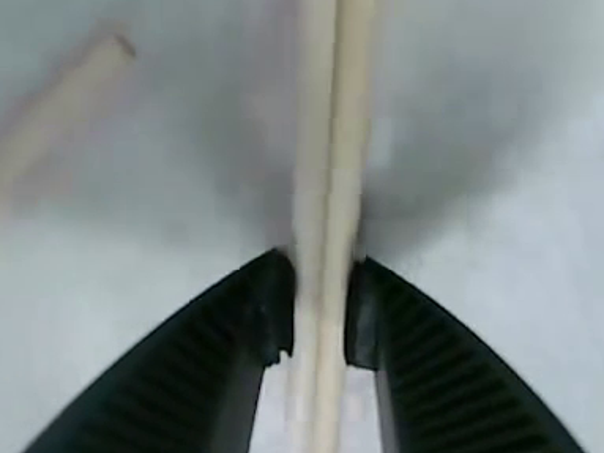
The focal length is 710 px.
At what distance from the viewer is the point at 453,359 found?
0.107 m

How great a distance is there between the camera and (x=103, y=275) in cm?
14.6

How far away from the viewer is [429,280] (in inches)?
5.56

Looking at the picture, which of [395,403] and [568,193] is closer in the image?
[395,403]

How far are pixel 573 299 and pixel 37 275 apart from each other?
0.106 m

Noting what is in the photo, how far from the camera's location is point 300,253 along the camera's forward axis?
0.138 metres

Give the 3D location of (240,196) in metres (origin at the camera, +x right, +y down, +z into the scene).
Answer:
(-0.011, -0.006, 0.133)

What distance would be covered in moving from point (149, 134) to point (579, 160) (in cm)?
7.5

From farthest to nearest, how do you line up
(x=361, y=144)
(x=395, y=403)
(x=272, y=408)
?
(x=272, y=408)
(x=361, y=144)
(x=395, y=403)

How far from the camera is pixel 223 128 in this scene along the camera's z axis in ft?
0.410

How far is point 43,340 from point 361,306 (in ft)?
0.244

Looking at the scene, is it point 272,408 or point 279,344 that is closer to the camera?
point 279,344

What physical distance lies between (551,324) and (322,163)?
0.058 metres

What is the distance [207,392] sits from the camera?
10.3 cm

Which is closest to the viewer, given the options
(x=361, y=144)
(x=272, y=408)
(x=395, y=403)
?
(x=395, y=403)

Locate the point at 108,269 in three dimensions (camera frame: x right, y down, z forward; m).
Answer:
(-0.038, 0.008, 0.145)

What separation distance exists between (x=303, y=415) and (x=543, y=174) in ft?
0.257

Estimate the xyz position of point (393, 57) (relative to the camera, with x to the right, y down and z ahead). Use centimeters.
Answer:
(1.5, -2.8, 11.6)

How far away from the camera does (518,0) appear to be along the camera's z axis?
0.356 feet

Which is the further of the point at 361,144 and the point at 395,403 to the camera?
the point at 361,144

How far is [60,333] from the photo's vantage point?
0.512 feet

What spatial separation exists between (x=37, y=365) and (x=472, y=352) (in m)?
0.100

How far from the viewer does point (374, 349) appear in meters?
0.121
